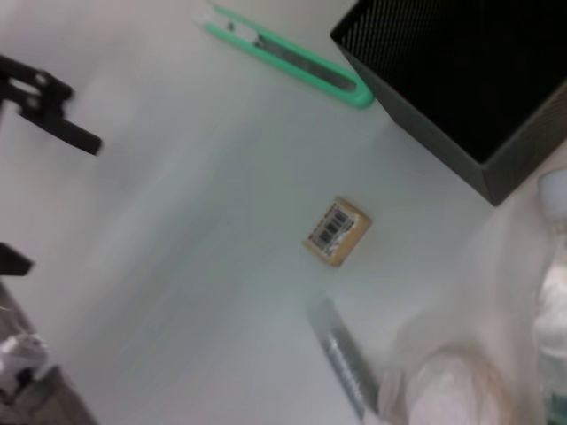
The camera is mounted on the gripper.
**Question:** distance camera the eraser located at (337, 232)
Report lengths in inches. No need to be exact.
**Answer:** 11 in

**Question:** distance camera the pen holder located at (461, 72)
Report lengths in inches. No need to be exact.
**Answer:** 11 in

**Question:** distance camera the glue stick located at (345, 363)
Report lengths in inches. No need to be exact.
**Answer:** 11 in

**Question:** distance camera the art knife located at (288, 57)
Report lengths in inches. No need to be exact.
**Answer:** 12 in

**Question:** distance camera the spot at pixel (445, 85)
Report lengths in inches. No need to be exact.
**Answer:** 11 in

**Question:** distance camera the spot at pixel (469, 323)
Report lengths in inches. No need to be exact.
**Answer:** 10 in

